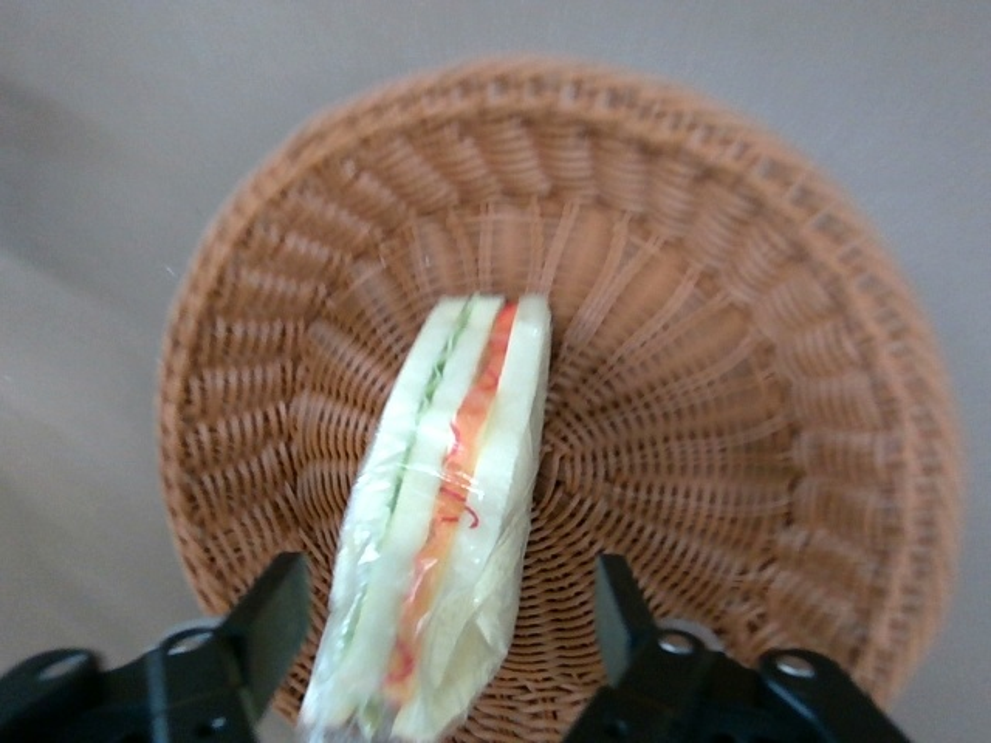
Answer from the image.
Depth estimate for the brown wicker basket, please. Approximately 9.1 in
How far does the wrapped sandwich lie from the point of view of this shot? Approximately 6.7 in
